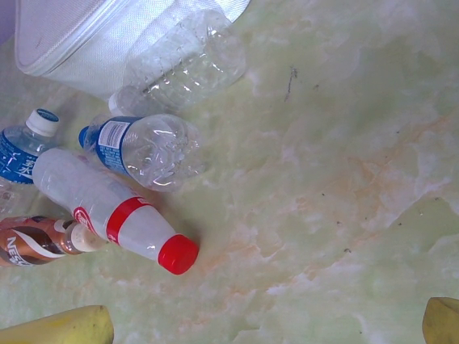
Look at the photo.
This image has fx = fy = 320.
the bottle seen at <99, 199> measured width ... 5 cm.
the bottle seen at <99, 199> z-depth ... 28 cm.
